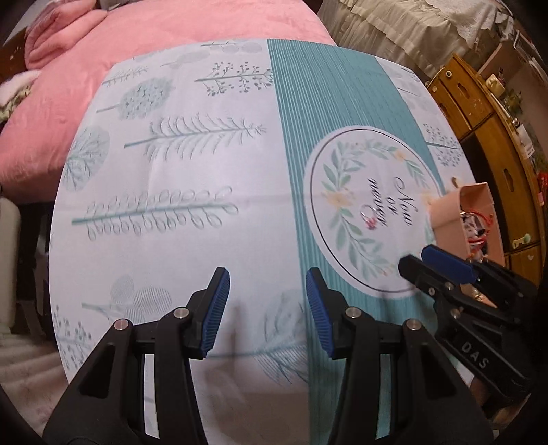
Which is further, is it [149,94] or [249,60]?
[249,60]

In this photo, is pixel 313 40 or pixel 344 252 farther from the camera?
pixel 313 40

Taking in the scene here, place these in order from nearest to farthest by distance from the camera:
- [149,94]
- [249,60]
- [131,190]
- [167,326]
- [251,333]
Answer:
[167,326]
[251,333]
[131,190]
[149,94]
[249,60]

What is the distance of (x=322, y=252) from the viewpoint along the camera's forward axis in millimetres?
176

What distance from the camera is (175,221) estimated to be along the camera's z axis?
170 mm

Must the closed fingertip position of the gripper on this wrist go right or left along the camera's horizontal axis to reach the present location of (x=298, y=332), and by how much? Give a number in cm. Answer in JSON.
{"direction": "right", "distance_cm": 2.4}

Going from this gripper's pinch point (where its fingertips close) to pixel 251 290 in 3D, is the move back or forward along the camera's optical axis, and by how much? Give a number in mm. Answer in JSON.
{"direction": "forward", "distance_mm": 30}

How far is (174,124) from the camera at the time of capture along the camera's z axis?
0.20 metres

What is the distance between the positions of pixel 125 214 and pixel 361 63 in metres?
0.44

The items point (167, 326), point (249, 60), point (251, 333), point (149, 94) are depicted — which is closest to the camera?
point (167, 326)

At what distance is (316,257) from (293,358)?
0.09 m

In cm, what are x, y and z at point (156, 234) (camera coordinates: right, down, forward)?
(-9.7, 1.6, 16.4)

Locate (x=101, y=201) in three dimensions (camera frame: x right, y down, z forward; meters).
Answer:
(-0.170, -0.015, 0.166)

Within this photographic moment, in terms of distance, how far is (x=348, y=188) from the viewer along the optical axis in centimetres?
19.8

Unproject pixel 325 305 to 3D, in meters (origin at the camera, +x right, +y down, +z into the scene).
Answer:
(0.025, 0.039, 0.085)

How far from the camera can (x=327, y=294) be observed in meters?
0.09

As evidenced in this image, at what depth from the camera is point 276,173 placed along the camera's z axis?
194 mm

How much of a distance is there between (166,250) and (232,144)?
11.7 centimetres

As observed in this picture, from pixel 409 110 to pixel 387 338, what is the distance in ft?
1.16

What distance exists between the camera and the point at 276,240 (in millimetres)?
175

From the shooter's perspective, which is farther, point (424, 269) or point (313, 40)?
point (313, 40)

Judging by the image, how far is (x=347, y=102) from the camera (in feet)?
0.79

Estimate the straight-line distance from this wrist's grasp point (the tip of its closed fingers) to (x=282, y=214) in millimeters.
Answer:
64

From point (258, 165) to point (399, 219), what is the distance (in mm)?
157

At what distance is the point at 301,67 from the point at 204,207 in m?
0.25

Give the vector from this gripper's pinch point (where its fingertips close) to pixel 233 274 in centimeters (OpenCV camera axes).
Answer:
(-2.8, 1.1, 3.2)

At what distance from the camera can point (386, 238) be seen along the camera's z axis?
0.19 m
